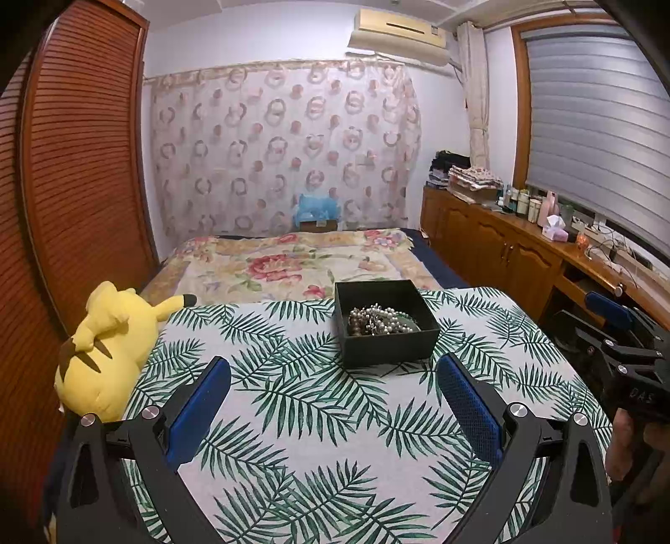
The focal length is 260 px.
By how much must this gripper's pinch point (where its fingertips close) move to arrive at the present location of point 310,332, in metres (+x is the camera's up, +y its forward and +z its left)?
(-0.038, 0.259, 0.037)

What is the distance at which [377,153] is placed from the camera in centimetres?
196.2

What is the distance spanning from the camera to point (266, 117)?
1682 mm

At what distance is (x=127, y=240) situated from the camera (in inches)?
35.16

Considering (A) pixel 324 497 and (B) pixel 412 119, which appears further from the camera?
(B) pixel 412 119

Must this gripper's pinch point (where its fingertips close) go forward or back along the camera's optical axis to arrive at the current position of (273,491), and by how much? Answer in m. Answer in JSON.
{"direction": "forward", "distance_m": 0.054}

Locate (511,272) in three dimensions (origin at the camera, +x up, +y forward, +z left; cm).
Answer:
(7.5, 127.6, -105.0)

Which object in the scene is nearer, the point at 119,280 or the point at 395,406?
the point at 395,406

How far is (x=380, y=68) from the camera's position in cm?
157.6

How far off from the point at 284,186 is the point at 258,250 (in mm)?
898

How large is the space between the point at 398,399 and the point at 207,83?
2370 millimetres

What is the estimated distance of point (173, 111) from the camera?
1.450 meters

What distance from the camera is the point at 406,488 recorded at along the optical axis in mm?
187

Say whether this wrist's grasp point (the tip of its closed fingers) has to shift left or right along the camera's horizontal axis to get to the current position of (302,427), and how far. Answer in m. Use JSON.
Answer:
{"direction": "left", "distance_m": 0.036}

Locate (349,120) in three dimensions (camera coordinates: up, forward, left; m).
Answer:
(1.345, 1.803, -0.120)

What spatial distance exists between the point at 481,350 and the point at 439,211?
192.9 cm

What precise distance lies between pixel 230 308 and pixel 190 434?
39.2 centimetres

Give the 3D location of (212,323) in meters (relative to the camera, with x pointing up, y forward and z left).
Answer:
(-0.065, 0.398, 0.207)

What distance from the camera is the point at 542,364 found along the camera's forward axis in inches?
12.05

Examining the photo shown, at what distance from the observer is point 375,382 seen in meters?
0.310

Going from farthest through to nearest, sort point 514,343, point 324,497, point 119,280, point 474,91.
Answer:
point 474,91
point 119,280
point 514,343
point 324,497

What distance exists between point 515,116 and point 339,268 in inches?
72.49

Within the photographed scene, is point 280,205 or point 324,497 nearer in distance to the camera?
point 324,497

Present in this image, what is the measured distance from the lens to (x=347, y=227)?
88.68 inches

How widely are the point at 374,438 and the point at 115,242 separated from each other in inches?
46.55

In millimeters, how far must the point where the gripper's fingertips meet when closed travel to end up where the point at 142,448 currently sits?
101

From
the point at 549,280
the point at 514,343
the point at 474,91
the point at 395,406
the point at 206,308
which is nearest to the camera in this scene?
the point at 395,406
